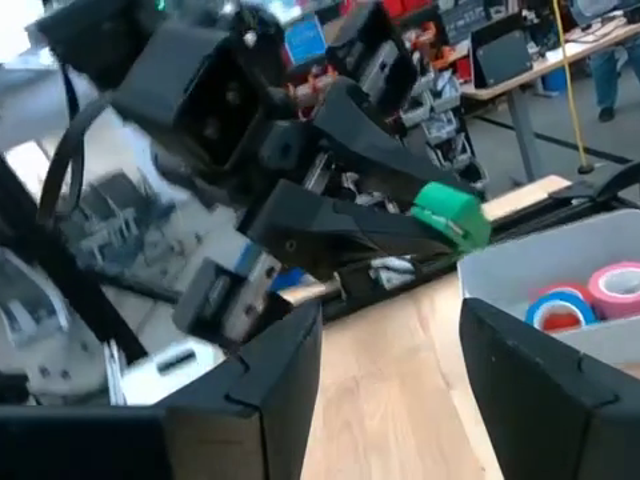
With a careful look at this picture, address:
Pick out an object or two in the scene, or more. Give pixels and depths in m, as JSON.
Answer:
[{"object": "green remover", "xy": [454, 214], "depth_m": 0.151}]

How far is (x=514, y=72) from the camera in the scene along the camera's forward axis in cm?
198.9

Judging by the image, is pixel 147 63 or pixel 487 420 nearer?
pixel 487 420

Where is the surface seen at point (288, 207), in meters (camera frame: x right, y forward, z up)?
(-0.013, 0.186, 0.014)

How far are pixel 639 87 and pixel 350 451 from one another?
13.673 ft

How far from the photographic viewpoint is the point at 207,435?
4.2 centimetres

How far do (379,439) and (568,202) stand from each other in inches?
17.53

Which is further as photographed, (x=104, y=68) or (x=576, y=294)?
(x=576, y=294)

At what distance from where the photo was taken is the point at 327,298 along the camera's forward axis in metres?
0.681

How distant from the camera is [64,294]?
613 millimetres

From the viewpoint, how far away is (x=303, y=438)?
0.275 ft

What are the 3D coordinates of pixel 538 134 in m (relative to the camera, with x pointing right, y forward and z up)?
(1.801, 3.453, 0.875)

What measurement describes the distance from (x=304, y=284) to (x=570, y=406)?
740 mm

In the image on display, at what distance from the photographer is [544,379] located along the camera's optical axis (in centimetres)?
6.5

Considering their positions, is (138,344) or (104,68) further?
(138,344)

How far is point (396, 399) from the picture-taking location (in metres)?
0.454

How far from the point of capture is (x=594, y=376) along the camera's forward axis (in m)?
0.063
